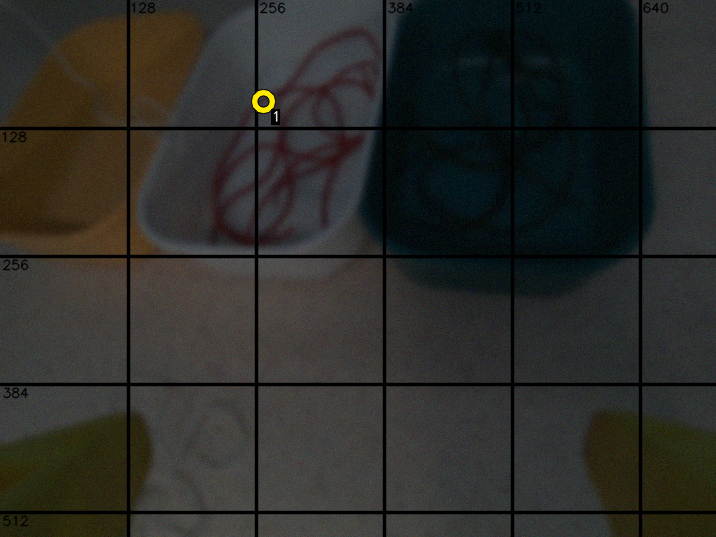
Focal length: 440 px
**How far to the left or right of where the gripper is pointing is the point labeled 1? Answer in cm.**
9.3 centimetres left

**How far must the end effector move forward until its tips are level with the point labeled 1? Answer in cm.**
37.0 centimetres

